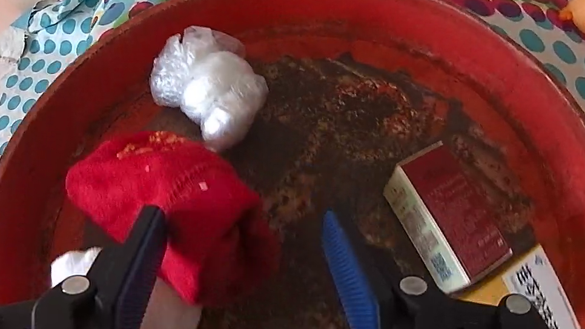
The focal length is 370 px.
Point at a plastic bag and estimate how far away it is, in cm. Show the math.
Position in the image: (211, 83)
Endpoints: (184, 114), (241, 46)
Size in the image = sqrt((241 - 184)**2 + (114 - 46)**2) = 89 px
Physical size ~ 4.6 cm
Distance = focal length * physical size / size in the image = 370 * 4.6 / 89 = 19.1 cm
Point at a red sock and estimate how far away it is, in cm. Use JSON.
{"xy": [171, 198], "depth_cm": 12.1}
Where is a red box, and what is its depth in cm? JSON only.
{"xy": [450, 216], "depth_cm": 13.2}
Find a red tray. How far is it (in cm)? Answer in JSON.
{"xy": [522, 59], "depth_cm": 16.5}
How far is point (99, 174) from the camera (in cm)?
14.7
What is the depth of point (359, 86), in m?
0.210
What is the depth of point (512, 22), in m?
0.229
